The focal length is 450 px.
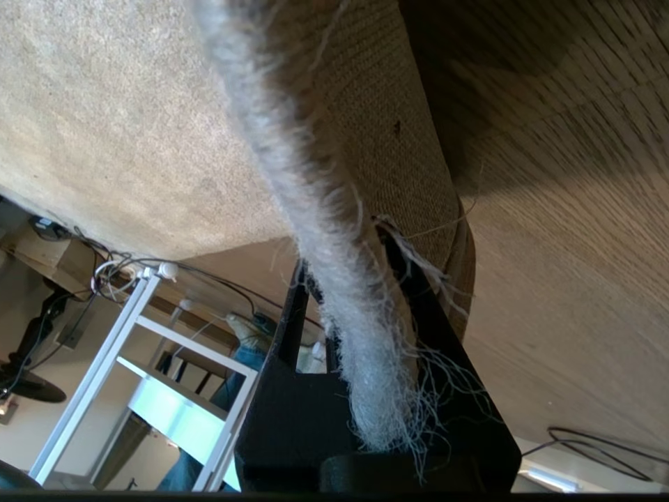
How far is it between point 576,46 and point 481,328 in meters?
0.417

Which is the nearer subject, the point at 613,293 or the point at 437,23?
the point at 437,23

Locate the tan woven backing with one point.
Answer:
(368, 125)

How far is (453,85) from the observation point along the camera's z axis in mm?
240

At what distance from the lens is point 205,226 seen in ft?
2.187

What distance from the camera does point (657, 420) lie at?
61.0cm

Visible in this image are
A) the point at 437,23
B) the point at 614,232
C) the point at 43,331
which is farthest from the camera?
the point at 43,331

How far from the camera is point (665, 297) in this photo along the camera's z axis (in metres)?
0.348

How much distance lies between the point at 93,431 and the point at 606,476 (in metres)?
1.687

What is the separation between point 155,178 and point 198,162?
0.464ft

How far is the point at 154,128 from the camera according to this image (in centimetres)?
42.8

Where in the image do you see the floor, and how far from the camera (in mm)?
(619, 210), 280 mm

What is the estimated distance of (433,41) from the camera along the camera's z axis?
22.0 cm

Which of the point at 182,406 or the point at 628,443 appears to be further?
the point at 182,406

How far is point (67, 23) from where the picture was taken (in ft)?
1.059

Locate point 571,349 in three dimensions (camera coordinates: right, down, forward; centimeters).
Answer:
(25.8, 10.9, 51.0)

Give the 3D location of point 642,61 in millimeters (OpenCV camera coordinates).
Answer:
(125, -77, 192)

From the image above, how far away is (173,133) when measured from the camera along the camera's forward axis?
1.369 ft

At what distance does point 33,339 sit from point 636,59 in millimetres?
1998
